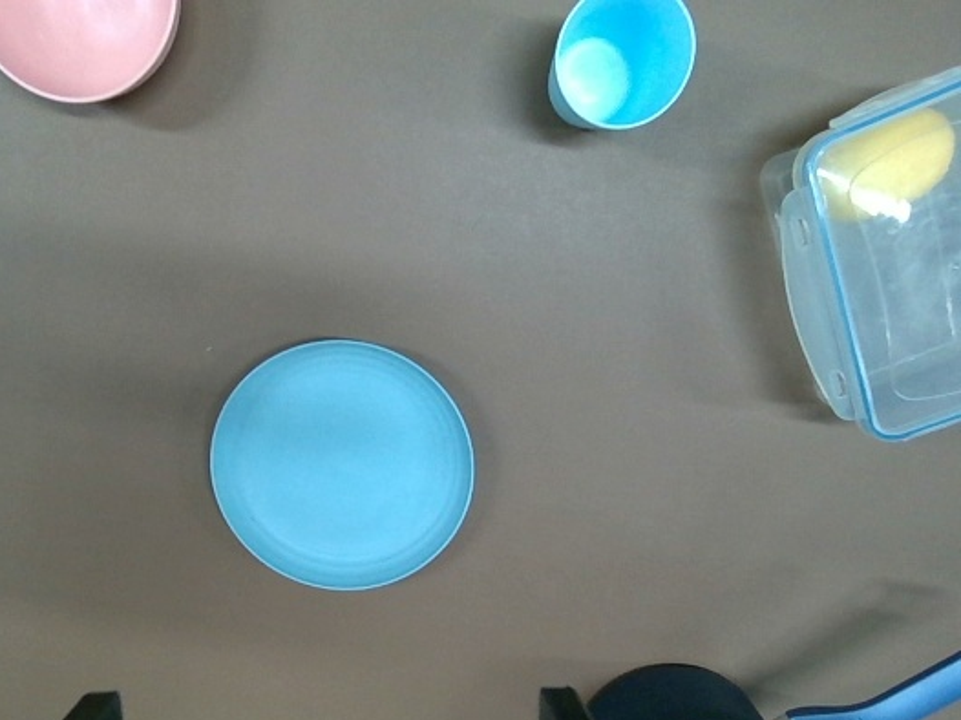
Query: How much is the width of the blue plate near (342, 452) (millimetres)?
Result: Somewhere near 202 mm.
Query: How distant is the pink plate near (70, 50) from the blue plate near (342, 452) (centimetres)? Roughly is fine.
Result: Best guess: 33 cm.
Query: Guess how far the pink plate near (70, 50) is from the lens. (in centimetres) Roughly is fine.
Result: It's roughly 46 cm from the lens.
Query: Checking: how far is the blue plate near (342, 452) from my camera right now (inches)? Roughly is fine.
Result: About 22 in.
